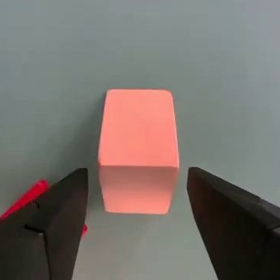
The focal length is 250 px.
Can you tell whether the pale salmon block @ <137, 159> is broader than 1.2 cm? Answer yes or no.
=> Yes
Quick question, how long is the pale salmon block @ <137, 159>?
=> ~5.2 cm
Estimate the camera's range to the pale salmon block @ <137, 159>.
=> ~8.6 cm
